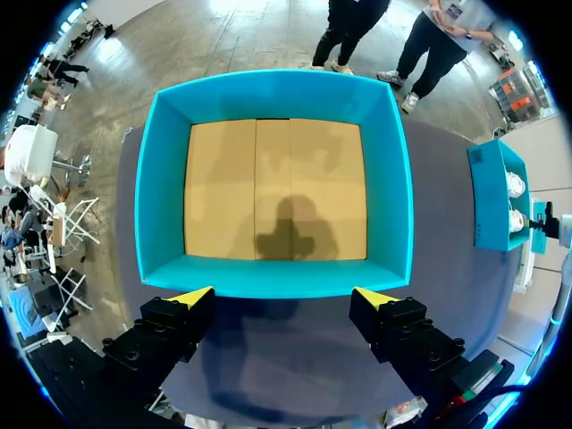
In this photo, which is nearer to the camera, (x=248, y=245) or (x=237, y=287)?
(x=237, y=287)

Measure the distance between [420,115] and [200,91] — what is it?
66.46 inches

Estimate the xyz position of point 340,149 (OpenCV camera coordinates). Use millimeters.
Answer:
(110, -134, 338)

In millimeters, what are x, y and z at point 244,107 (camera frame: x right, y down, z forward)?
(-72, -202, 295)

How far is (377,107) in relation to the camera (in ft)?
0.816

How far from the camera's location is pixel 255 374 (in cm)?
34.2

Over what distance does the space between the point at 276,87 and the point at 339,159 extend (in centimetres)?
17.7

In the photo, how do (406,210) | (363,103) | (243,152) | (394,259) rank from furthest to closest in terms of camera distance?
(243,152), (363,103), (394,259), (406,210)

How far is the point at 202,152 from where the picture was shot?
0.336 metres

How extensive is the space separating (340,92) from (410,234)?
235 mm

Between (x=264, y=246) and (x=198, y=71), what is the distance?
1667mm

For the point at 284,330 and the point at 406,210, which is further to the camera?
the point at 284,330

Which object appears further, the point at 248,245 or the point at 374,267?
the point at 248,245

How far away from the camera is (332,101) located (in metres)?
0.270

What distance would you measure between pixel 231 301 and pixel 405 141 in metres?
0.406

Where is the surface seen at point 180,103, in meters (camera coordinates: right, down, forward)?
(-0.181, -0.203, 0.249)

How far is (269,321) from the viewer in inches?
13.49

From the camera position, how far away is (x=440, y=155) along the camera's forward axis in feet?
1.136

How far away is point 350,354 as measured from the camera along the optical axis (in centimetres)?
34.4

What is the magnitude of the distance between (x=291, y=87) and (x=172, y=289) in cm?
33.5

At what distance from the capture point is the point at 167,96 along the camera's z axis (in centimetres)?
22.0

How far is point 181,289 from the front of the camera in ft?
0.664

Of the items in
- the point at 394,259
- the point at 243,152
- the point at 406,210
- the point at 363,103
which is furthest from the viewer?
the point at 243,152
